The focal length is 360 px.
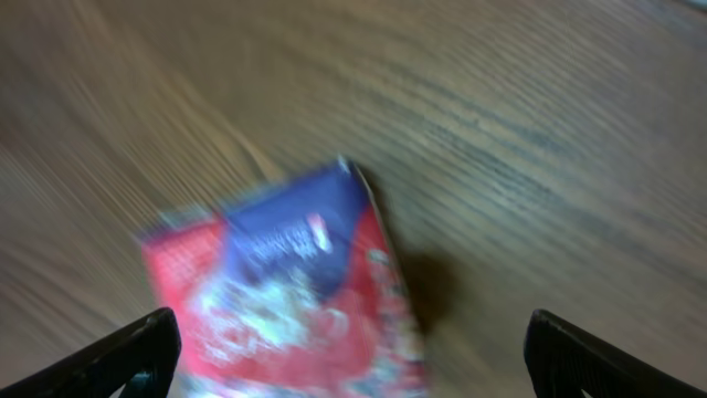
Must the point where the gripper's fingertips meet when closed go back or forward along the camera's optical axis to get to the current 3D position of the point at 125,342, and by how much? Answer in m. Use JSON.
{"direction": "back", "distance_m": 0.021}

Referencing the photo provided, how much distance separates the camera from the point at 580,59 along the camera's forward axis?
201 mm

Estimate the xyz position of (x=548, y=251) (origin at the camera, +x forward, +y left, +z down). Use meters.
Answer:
(0.203, -0.113, 0.031)

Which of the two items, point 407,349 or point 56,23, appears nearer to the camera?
point 407,349

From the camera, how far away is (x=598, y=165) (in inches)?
7.79

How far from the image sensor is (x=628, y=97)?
7.69 inches

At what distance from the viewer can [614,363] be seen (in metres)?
0.065

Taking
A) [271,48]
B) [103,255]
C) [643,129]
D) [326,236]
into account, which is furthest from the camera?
[103,255]

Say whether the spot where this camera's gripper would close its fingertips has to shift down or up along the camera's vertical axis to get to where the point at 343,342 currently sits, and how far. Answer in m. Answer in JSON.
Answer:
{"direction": "down", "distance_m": 0.035}

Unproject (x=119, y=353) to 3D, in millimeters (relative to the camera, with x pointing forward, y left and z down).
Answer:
(72, 47, 32)

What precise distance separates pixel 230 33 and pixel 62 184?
0.584ft

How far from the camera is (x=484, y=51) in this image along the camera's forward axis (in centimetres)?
21.2

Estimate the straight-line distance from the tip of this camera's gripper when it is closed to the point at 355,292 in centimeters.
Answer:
7.7

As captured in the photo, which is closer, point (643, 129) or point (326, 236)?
point (326, 236)

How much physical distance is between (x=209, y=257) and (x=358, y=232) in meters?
0.081

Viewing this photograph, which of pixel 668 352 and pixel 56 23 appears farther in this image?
pixel 56 23

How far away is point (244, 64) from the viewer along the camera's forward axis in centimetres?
24.5

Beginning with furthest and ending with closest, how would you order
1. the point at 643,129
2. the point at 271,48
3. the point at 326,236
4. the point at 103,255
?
the point at 103,255, the point at 271,48, the point at 643,129, the point at 326,236

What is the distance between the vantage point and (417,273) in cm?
21.8

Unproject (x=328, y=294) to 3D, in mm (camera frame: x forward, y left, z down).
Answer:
(172, 10, 47)

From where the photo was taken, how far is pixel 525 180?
0.676 feet

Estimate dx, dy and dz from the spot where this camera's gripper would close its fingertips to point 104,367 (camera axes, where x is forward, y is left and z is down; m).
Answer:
(-0.027, 0.047, -0.002)

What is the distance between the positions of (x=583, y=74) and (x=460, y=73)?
67mm

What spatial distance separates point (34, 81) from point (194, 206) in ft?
0.584

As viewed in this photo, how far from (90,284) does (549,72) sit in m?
0.348

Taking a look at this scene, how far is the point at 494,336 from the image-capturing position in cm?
20.8

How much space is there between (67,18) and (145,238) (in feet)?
0.610
